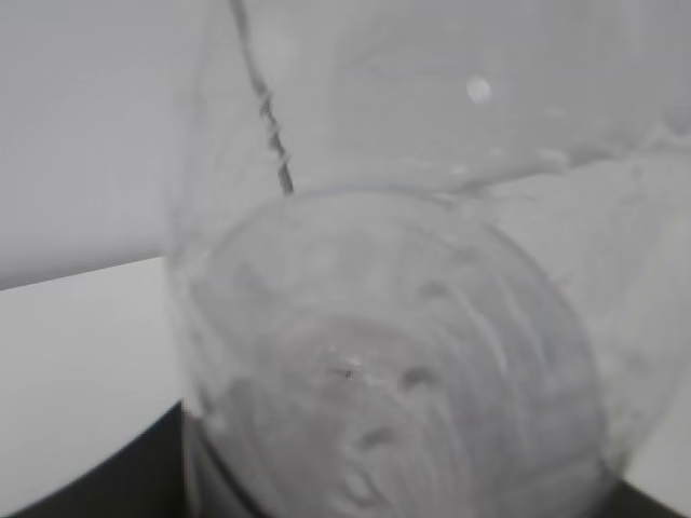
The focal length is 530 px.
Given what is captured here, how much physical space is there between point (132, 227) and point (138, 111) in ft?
0.313

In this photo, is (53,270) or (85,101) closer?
(85,101)

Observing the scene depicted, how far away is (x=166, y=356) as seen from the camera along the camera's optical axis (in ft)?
1.019

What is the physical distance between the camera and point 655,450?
217 mm

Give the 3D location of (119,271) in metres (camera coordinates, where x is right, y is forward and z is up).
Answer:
(-0.168, 0.396, -0.022)

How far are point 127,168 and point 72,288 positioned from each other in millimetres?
95

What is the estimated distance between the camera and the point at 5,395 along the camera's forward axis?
0.308 m

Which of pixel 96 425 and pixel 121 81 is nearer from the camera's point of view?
pixel 96 425

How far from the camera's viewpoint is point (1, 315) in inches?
14.77

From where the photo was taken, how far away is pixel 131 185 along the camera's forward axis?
1.305 ft

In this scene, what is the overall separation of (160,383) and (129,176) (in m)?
0.171

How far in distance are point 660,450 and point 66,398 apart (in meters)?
0.294

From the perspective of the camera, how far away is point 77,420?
283 mm

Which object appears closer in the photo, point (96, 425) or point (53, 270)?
point (96, 425)

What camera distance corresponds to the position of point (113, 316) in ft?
1.153

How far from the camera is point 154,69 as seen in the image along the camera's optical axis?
353 millimetres

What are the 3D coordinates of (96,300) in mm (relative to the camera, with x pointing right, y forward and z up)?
(-172, 370, -41)

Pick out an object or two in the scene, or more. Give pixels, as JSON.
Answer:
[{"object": "clear bottle", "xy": [388, 355]}]
